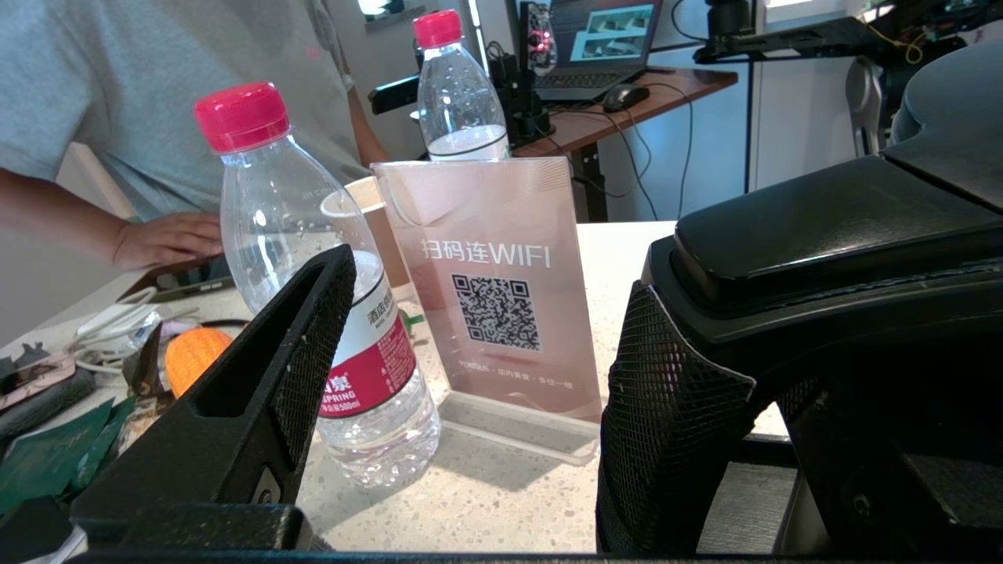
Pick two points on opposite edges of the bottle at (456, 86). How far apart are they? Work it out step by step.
Physical span ≈ 5.3 cm
Edges: (418, 91), (491, 82)
Apparent span = √((491 - 418)² + (91 - 82)²) = 74 px
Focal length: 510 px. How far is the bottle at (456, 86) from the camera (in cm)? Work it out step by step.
Depth = focal length × physical span / apparent span = 510 × 5.3 / 74 = 36.5 cm
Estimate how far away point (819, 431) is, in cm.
8.5
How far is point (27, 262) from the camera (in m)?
1.350
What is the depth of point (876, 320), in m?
0.073
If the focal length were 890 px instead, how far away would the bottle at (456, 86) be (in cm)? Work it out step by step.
Depth = focal length × physical span / apparent span = 890 × 5.3 / 74 = 63.7 cm
